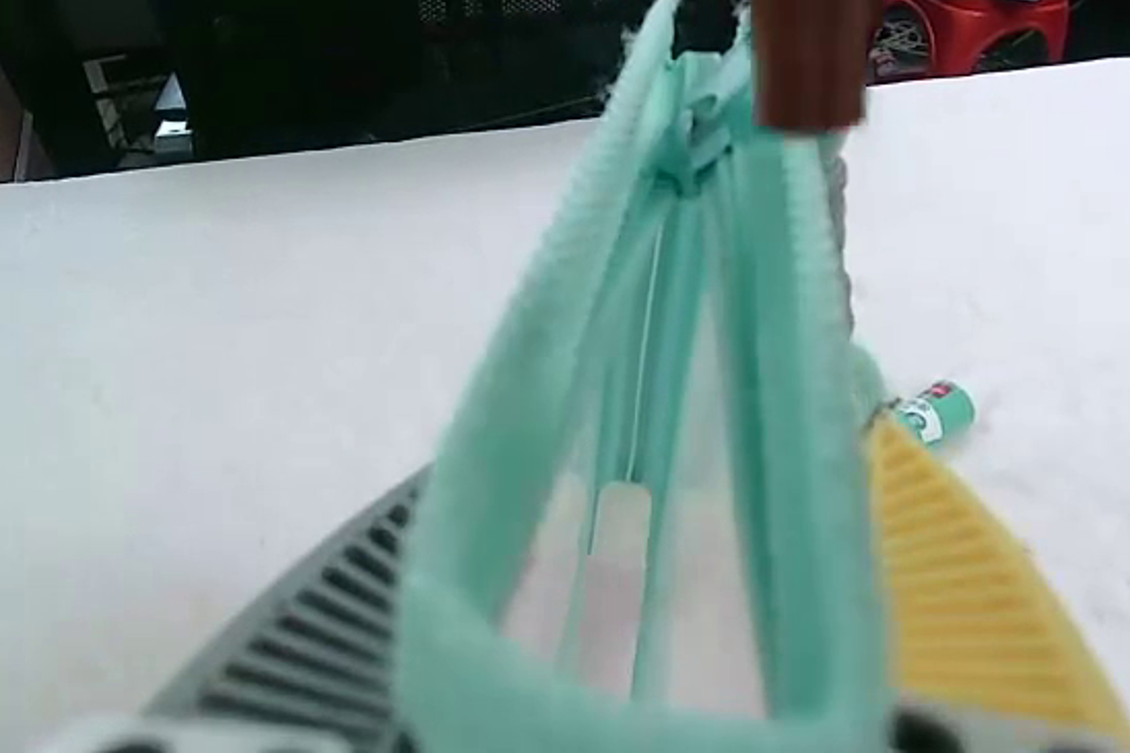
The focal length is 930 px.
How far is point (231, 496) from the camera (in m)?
0.331
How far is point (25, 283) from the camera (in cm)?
42.3
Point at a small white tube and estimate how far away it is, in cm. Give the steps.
Location: (928, 415)
Endpoints: (924, 390), (948, 438)
Span in pixels = √((948 − 924)² + (438 − 390)²) = 54 px
Actual span ≈ 2.1 cm
Distance = focal length × actual span / span in pixels = 930 × 2.1 / 54 = 36.2 cm
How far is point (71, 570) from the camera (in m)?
0.306
